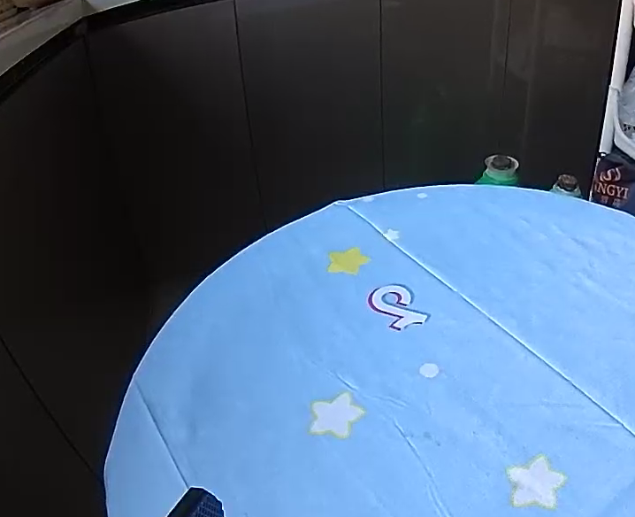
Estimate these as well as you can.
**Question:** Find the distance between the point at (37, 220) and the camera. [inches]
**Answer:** Roughly 28.9 in from the viewpoint.

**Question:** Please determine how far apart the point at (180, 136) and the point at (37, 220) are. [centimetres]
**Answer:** It comes to 50.1 cm.

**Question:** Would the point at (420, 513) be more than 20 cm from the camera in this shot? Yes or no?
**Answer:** Yes

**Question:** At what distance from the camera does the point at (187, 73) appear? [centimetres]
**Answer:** The point at (187, 73) sits about 110.8 cm away.

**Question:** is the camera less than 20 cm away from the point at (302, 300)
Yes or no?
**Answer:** No

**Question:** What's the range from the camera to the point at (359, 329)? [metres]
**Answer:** It's about 0.415 m away.

